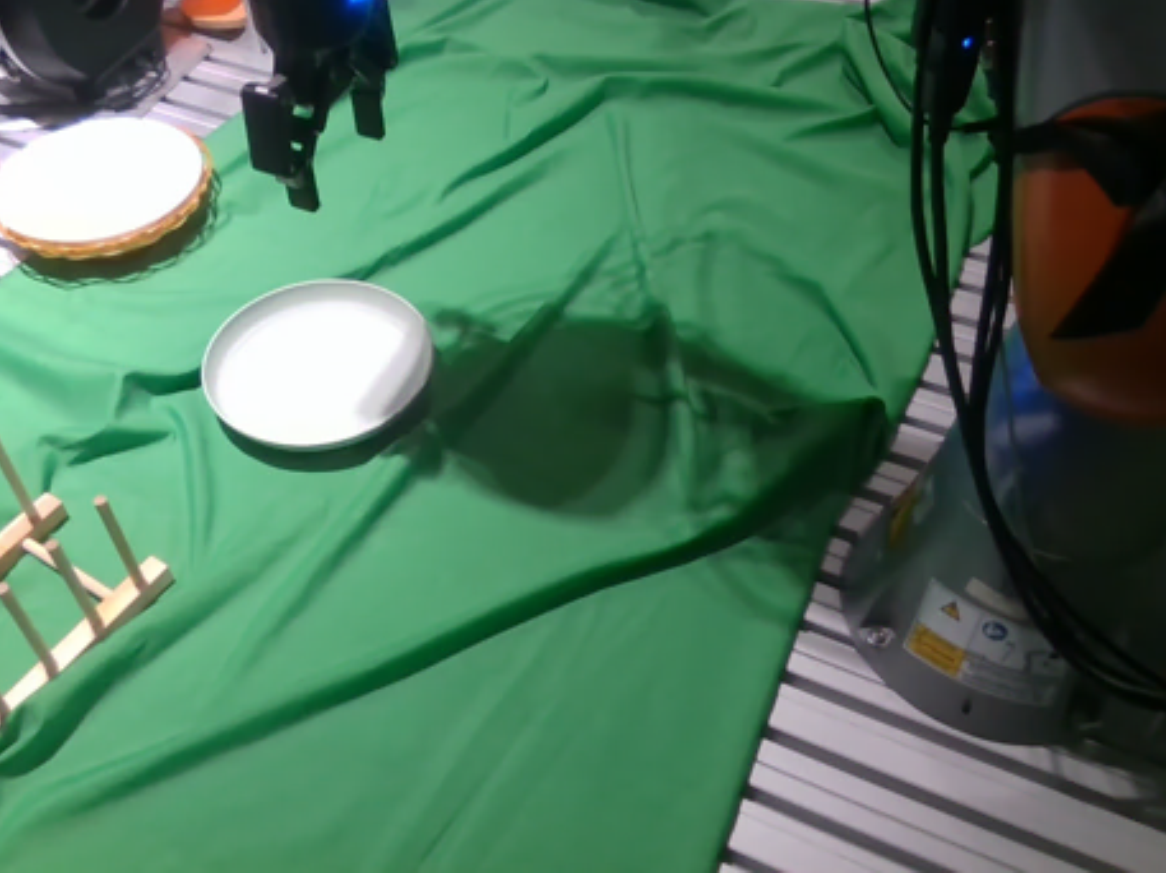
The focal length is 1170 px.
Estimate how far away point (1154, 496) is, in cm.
64.7
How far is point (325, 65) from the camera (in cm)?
76.2
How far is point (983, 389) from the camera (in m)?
0.694
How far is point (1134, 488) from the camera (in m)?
0.647
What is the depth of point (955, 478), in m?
0.695
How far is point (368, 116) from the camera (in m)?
0.852
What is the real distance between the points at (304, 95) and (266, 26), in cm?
4.9
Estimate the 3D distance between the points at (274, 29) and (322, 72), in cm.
4.5
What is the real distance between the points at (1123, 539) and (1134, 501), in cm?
2.2
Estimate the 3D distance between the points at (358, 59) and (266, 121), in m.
0.085
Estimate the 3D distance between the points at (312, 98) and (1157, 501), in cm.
55.7
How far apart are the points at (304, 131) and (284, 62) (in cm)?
4.7
